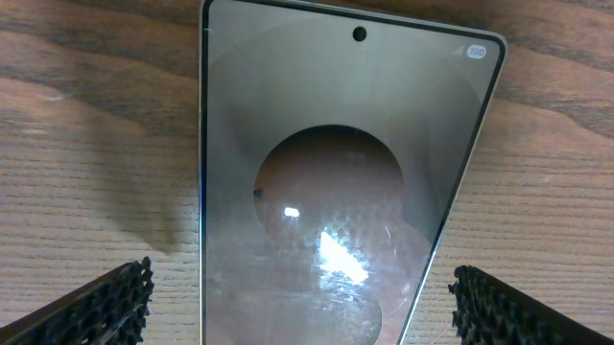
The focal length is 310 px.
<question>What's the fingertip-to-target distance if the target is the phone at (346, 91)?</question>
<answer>About 2.3in straight-line.</answer>
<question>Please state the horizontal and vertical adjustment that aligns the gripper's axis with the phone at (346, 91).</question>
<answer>The gripper should go 0.4in to the right and 2.1in up.</answer>
